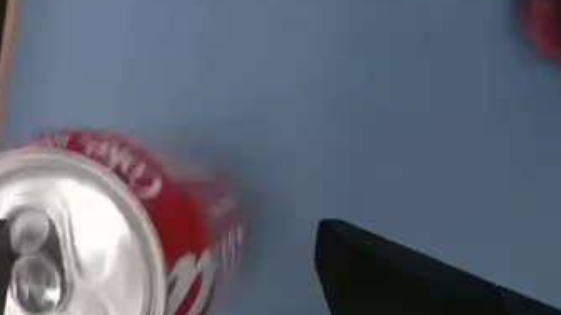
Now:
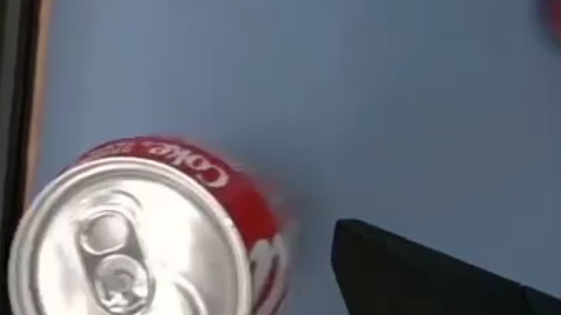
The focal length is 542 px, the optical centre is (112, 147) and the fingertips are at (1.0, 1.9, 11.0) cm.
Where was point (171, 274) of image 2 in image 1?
[87, 279]
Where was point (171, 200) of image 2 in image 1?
[99, 204]
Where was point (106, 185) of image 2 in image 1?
[32, 180]
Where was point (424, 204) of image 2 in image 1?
[385, 206]
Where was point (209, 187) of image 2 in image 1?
[140, 196]
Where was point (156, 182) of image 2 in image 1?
[86, 182]
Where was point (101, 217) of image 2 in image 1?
[23, 214]
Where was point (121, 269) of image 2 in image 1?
[37, 266]
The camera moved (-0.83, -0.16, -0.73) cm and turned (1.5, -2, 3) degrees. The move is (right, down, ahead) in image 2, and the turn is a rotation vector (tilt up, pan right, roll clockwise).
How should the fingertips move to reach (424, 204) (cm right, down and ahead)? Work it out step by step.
Match in image 1: (385, 206)
Lens distortion: small, but the shift is too small to rely on once the turn is undone
Depth ≈ 19.9 cm
Right of the camera = (x - centre x) · depth / focal length = (424 - 112) · 19.9 / 542 = 11.5 cm
Down from the camera = (y - centre y) · depth / focal length = (204 - 147) · 19.9 / 542 = 2.1 cm
From the fingertips = (right, down, depth) - fingertips = (11.5, 2.1, 19.9) - (1.0, 1.9, 11.0) = (10.5, 0.2, 8.9) cm
Between the fingers? no
